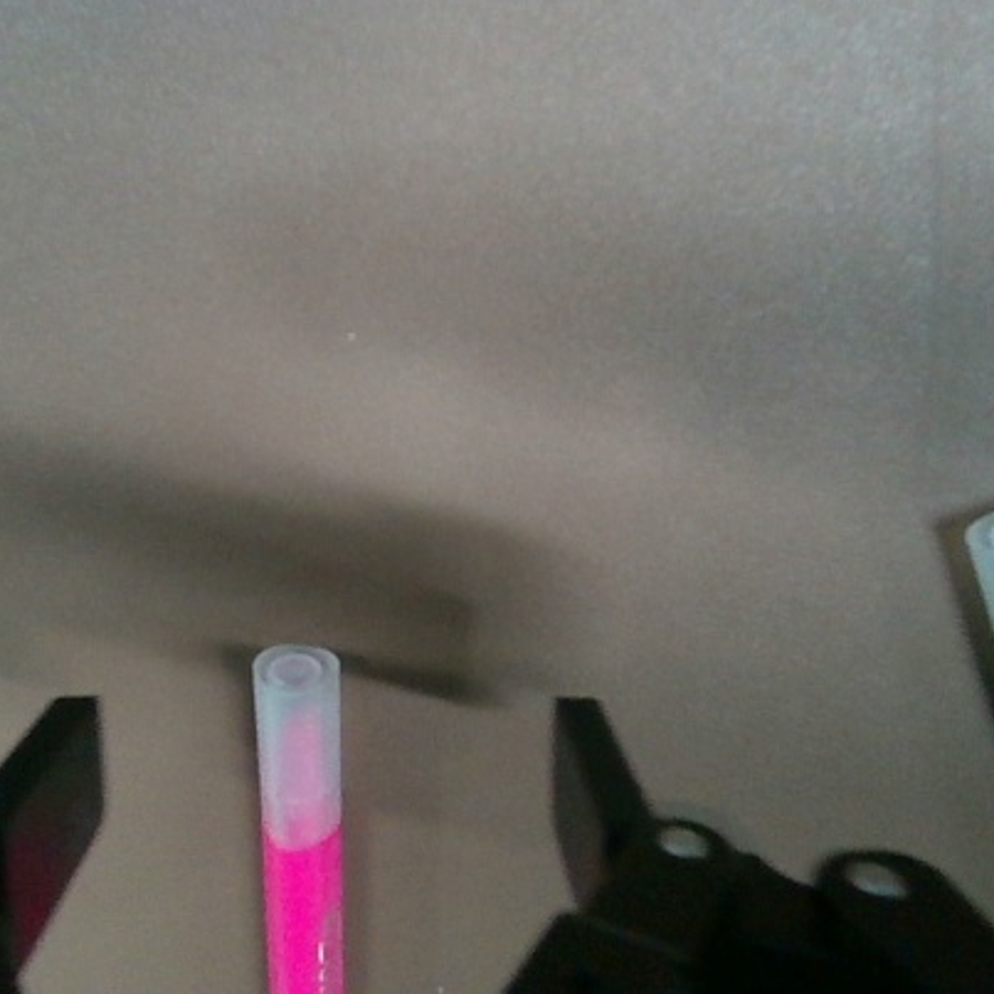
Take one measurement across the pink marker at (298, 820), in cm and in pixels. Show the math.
True size ≈ 1.5 cm
Endpoints: (263, 821), (342, 819)
Apparent size = √((342 − 263)² + (821 − 819)²) = 79 px
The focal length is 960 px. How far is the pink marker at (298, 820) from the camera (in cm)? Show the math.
Depth = focal length × true size / apparent size = 960 × 1.5 / 79 = 18.2 cm
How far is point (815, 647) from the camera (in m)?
0.167
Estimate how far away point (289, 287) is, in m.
0.152
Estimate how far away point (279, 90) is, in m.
0.141
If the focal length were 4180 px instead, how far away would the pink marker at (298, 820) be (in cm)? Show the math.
Depth = focal length × true size / apparent size = 4180 × 1.5 / 79 = 79.4 cm
